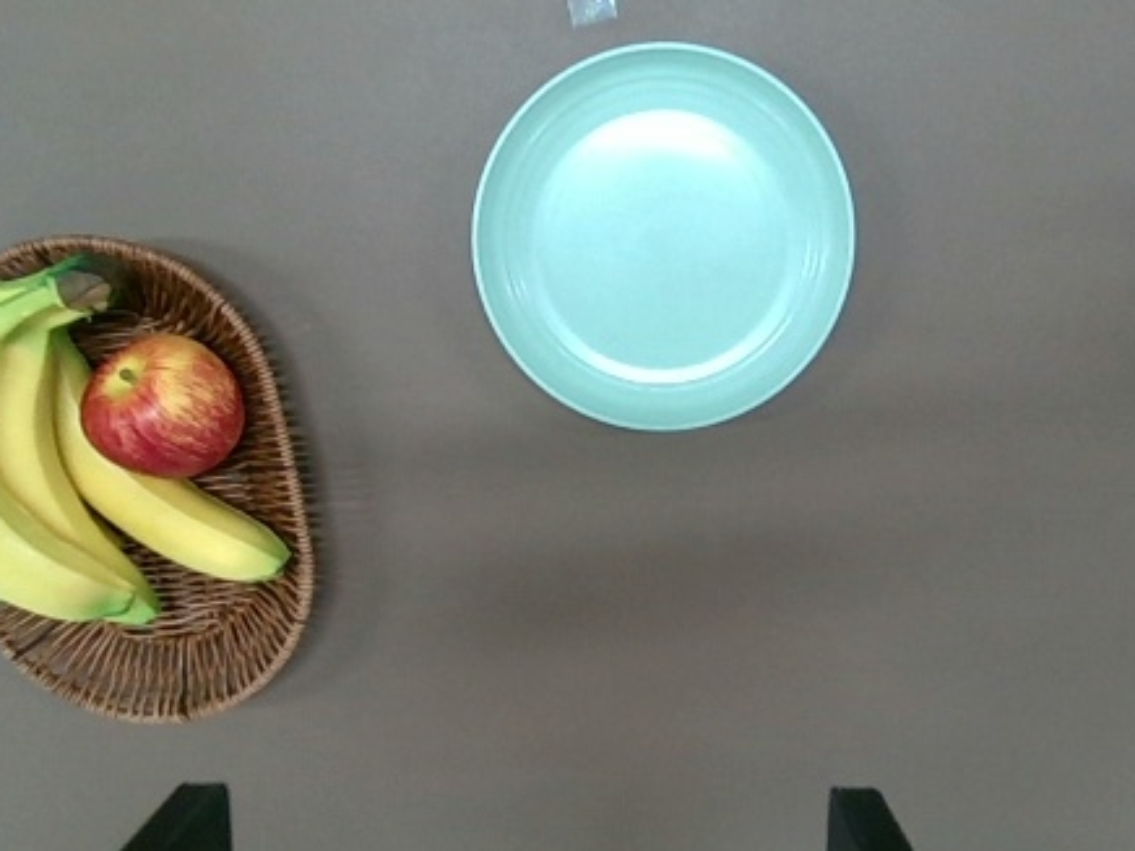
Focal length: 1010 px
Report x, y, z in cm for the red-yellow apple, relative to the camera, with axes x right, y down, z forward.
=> -21.5, -0.9, 49.9
